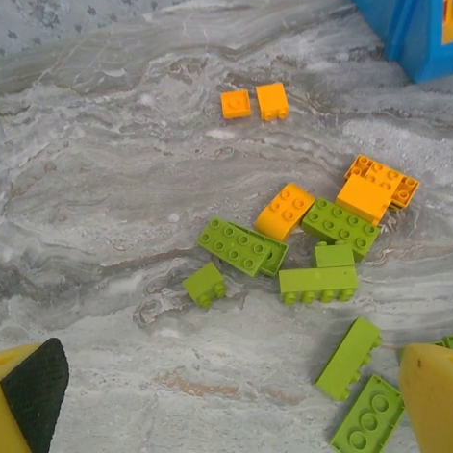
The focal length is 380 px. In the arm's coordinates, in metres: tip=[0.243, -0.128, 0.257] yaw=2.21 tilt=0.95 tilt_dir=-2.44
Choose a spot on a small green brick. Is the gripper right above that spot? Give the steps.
Small green brick: at (205, 284)
Going straight down, the gripper lands at: (256, 408)
Error right in the image ~ -0.040 m
Error up in the image ~ 0.094 m
Image right, in the arm's axes = (cos(yaw), sin(yaw)) = (cos(2.21), sin(2.21)) = (-0.597, 0.803)
Image up, in the arm's axes = (-sin(yaw), cos(yaw)) = (-0.803, -0.597)
Move = error right * image right + error up * image up = -0.040 * (-0.597, 0.803) + 0.094 * (-0.803, -0.597) = (-0.052, -0.088) m
New position = tip + move = (0.243, -0.128) + (-0.052, -0.088) = (0.191, -0.216) m
Distance to move = sqrt((-0.052)**2 + (-0.088)**2) = 0.102 m
Lined up (within 0.02 m)? 0.102 >= 0.02, so no
